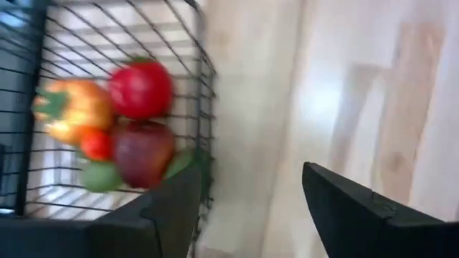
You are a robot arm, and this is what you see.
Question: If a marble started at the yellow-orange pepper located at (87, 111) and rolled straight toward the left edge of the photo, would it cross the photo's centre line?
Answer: no

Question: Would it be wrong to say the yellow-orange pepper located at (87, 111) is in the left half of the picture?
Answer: no

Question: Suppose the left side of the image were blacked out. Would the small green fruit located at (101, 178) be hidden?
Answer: yes

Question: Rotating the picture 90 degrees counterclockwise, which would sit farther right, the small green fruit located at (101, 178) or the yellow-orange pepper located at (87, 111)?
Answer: the small green fruit

